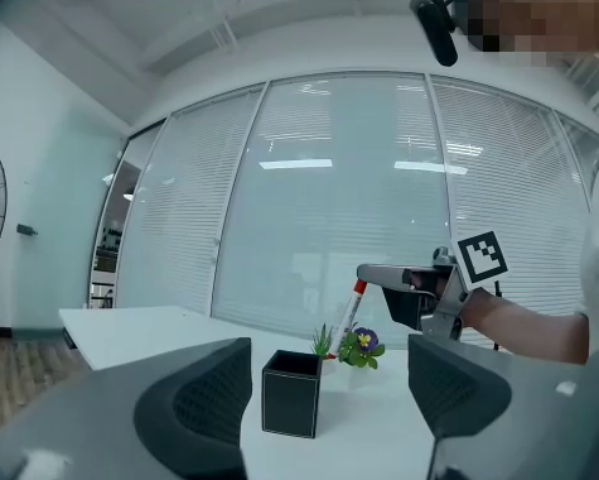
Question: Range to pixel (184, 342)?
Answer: 54.2 centimetres.

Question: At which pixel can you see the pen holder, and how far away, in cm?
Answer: (293, 392), 24.2 centimetres

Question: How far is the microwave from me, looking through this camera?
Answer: No microwave in this image.

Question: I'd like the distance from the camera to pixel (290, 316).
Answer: 78.5 centimetres.

